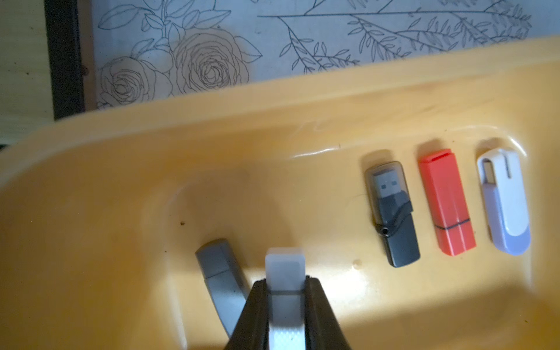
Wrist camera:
Between the red drive at (x=446, y=203) and the white-lilac drive at (x=505, y=199), which sits closer to the tool tip?
Options: the red drive | the white-lilac drive
Answer: the red drive
How far forward of the tool tip is the dark grey drive at (x=394, y=218), along the tool axis? In mm, please.
Answer: 21 mm
Left/right offset of the dark grey drive at (x=394, y=218) with respect to the end effector?
Options: left 60 mm | right 60 mm
Answer: right 60 mm
In the wrist cam, what up/down offset separates the end effector's pointing axis from the dark grey drive at (x=394, y=218)?
Options: up 22 mm | down 22 mm
Answer: up 22 mm
Move the jaws to point at the white translucent usb flash drive at (x=284, y=266): how far each way? In mm, please.
Answer: right 1 mm and up 15 mm
